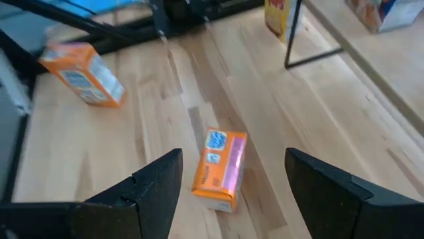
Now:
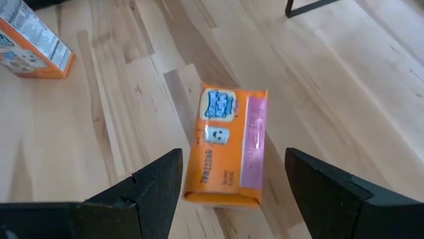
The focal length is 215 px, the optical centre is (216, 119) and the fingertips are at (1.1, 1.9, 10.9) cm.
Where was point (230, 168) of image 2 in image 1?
[218, 177]
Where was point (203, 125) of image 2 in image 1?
[206, 151]
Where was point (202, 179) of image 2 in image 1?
[202, 182]
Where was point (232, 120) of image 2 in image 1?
[222, 150]
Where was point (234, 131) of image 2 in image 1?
[222, 156]
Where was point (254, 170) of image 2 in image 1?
[231, 180]
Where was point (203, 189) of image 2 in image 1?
[202, 187]
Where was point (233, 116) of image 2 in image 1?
[223, 147]
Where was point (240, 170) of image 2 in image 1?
[223, 179]
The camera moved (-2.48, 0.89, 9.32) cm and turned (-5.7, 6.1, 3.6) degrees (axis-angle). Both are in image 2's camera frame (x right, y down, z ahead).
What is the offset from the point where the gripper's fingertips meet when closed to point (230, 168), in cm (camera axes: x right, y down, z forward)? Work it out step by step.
In image 1: (218, 177)
Lens distortion: small
Without the rotation = (218, 177) rotated by (5.7, -6.1, -3.6) degrees = (198, 155)
Disparity in x = 198 - 230 = -32 px
Pixels from centre = 198 - 216 = -18 px
Depth = (focal length * move right - pixels from centre * move ahead) / disparity = (215 * (-2.48) - (-18) * 9.32) / (-32) = (-533.2 - (-167.76)) / (-32) = -365.44 / (-32) = 11.4 cm
Right of the camera = (x - centre x) * depth / focal length = (230 - 216) * 11.4 / 215 = 0.7 cm
Down from the camera = (y - centre y) * depth / focal length = (168 - 119) * 11.4 / 215 = 2.6 cm
Offset = (right, down, depth) - fingertips = (0.7, 2.6, 11.4) - (1.1, 1.9, 10.9) = (-0.4, 0.7, 0.5) cm
Between the fingers? yes
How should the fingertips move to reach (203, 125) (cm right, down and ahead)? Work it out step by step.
In image 1: (206, 151)
Lens distortion: small
Without the rotation = (206, 151) rotated by (5.7, -6.1, -3.6) degrees = (184, 131)
Disparity in x = 184 - 203 = -19 px
Pixels from centre = 184 - 216 = -32 px
Depth = (focal length * move right - pixels from centre * move ahead) / disparity = (215 * (-2.48) - (-32) * 9.32) / (-19) = (-533.2 - (-298.24)) / (-19) = -234.96 / (-19) = 12.4 cm
Right of the camera = (x - centre x) * depth / focal length = (203 - 216) * 12.4 / 215 = -0.7 cm
Down from the camera = (y - centre y) * depth / focal length = (125 - 119) * 12.4 / 215 = 0.3 cm
Offset = (right, down, depth) - fingertips = (-0.7, 0.3, 12.4) - (1.1, 1.9, 10.9) = (-1.8, -1.6, 1.5) cm
Between the fingers? no
